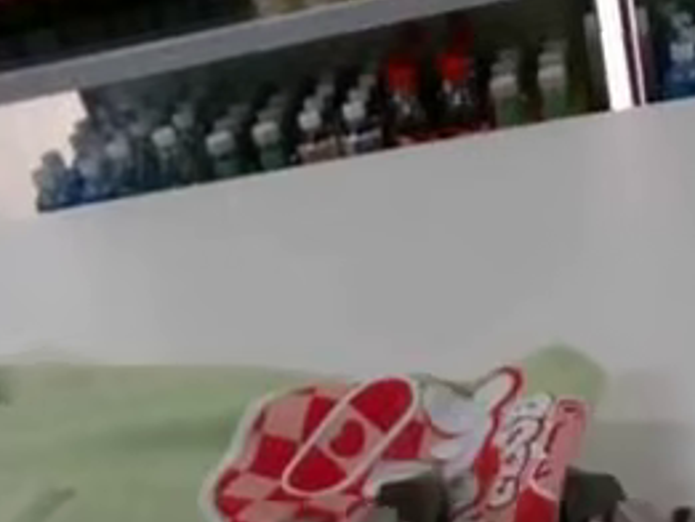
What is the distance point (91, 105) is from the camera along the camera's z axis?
1.71m

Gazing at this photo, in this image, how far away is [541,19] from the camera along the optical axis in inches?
54.36

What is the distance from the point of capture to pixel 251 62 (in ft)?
5.17

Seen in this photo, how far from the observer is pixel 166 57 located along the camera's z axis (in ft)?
4.31

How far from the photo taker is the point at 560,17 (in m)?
1.37

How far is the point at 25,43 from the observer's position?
1390 mm

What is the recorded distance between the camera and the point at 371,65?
1.49 metres

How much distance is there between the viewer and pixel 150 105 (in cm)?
164.8
